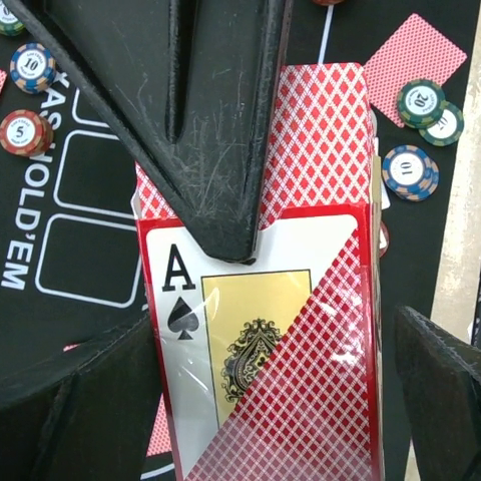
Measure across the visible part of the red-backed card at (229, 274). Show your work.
Actual size ~ 6.3 cm
Endpoints: (146, 277), (372, 271)
Size in pixels = sqrt((372 - 146)**2 + (277 - 271)**2) = 226 px
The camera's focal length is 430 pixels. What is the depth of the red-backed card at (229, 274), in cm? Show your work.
Distance from the camera = focal length * actual size / size in pixels = 430 * 6.3 / 226 = 12.0 cm
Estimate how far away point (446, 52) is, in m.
0.377
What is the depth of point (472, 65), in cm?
37.6
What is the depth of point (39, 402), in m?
0.072
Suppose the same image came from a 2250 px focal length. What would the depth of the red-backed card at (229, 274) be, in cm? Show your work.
Distance from the camera = focal length * actual size / size in pixels = 2250 * 6.3 / 226 = 62.7 cm
